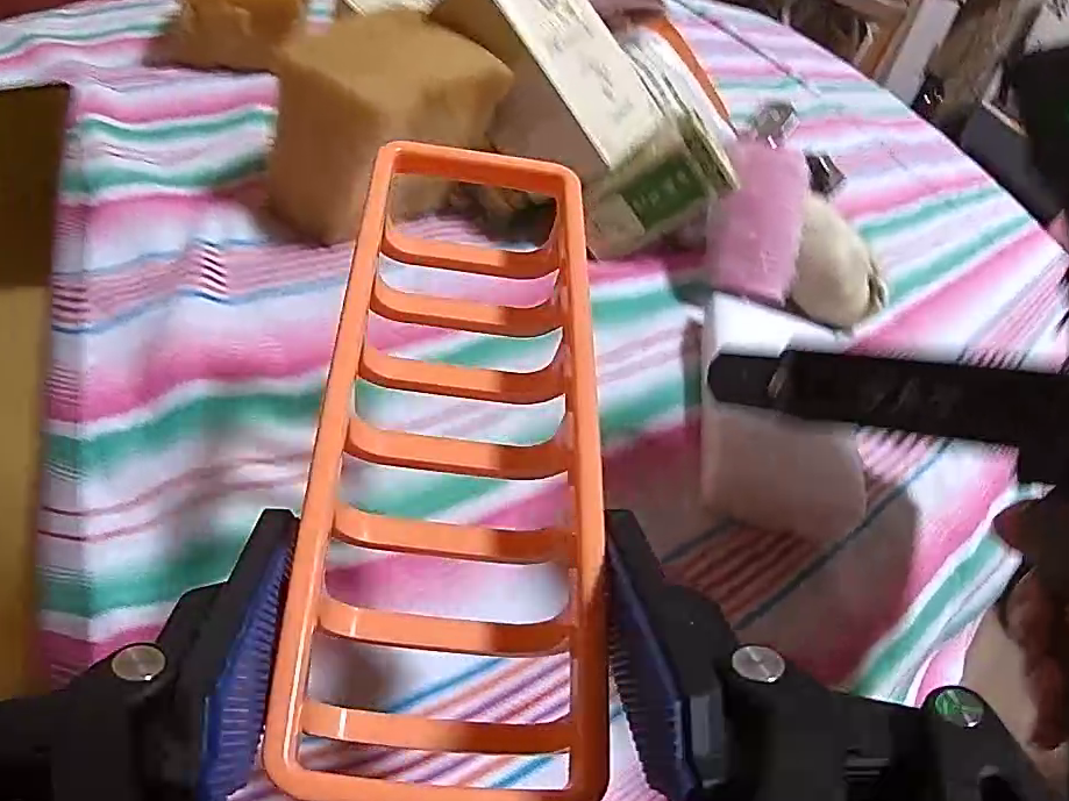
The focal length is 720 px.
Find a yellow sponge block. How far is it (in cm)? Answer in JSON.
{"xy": [366, 81], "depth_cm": 23.3}
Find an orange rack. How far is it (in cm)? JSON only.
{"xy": [574, 455], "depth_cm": 11.8}
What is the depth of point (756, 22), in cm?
67.6
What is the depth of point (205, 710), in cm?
7.0
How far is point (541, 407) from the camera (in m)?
0.235
